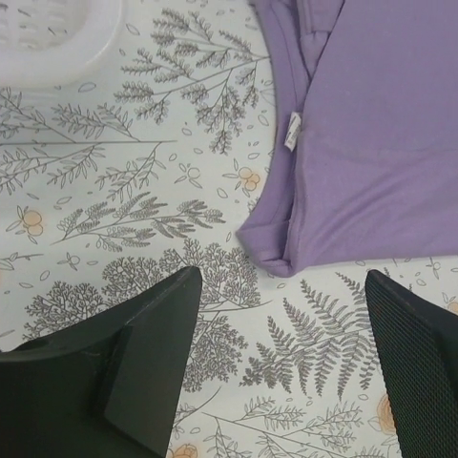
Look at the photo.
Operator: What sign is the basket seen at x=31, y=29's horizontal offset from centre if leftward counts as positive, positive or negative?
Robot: positive
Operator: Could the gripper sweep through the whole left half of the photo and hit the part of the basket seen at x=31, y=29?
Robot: yes
